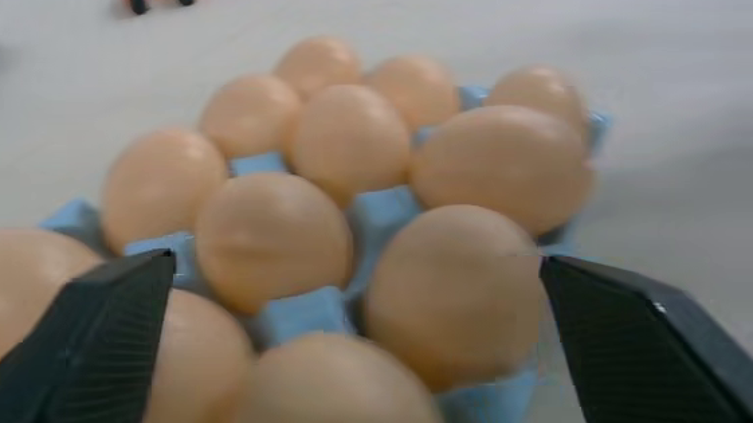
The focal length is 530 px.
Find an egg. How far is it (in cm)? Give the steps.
Location: (160, 180)
Opposite edges: (100, 205), (226, 162)
Size in pixels = √((226 − 100)² + (205 − 162)²) = 133 px
Physical size ≈ 3.9 cm
Distance = focal length × physical size ÷ size in pixels = 530 × 3.9 ÷ 133 = 15.5 cm
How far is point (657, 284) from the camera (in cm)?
7.6
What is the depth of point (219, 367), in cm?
10.9
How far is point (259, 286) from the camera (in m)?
0.13
